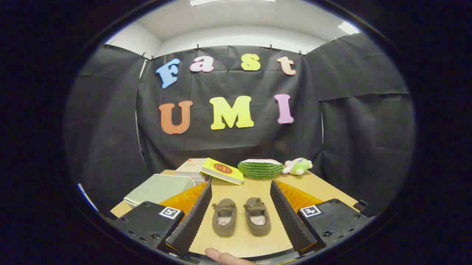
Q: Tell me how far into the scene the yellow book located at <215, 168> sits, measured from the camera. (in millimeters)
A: About 713 mm.
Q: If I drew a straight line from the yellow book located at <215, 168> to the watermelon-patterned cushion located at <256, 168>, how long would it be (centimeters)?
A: About 25.6 cm.
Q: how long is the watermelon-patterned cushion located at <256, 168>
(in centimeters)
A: About 30.3 cm.
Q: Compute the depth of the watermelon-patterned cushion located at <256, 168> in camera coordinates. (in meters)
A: About 0.736 m.
